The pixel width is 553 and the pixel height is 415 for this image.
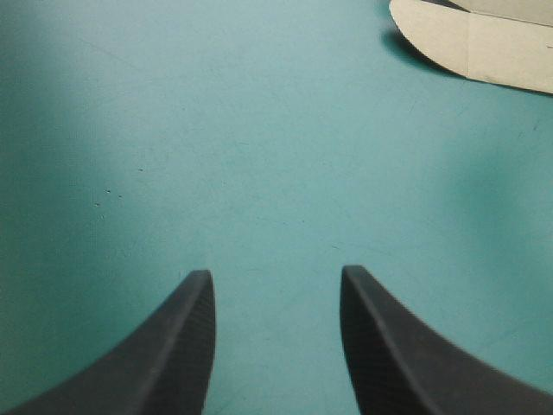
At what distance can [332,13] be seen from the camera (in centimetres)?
46.1

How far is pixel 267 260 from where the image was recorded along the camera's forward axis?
293 mm

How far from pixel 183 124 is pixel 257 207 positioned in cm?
10.5

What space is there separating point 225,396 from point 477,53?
35.5cm

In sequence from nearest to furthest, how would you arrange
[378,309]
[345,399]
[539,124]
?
[378,309] → [345,399] → [539,124]

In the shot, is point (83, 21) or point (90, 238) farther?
point (83, 21)

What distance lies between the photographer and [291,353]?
10.20 inches

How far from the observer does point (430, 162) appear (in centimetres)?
34.6

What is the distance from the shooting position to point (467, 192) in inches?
12.98

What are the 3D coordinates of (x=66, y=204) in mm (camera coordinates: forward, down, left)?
(315, 13, 151)

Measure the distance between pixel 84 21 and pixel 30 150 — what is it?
171mm

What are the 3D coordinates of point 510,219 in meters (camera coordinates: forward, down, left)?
(0.317, 0.024, -0.174)

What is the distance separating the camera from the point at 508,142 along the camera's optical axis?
0.359 meters

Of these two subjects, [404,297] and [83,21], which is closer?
[404,297]

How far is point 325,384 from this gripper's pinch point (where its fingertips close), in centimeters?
15.7

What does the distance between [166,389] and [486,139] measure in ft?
1.168

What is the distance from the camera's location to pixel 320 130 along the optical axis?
36.4 centimetres

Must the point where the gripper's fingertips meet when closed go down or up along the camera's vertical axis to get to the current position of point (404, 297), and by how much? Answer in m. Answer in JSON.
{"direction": "down", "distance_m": 0.041}

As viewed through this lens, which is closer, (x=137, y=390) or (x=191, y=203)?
(x=137, y=390)

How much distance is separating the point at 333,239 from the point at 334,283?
0.033 m

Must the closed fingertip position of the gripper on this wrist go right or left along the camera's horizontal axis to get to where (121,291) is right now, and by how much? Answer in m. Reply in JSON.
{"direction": "left", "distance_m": 0.100}

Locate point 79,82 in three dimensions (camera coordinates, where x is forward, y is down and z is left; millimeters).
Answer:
(390, -94, 175)

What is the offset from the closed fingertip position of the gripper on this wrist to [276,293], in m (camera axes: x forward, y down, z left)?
(0.160, 0.039, -0.001)

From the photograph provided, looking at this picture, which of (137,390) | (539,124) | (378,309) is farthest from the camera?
(539,124)

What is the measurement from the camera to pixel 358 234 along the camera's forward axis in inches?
12.06

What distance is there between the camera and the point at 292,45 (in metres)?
0.430

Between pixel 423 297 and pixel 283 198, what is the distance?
118 millimetres
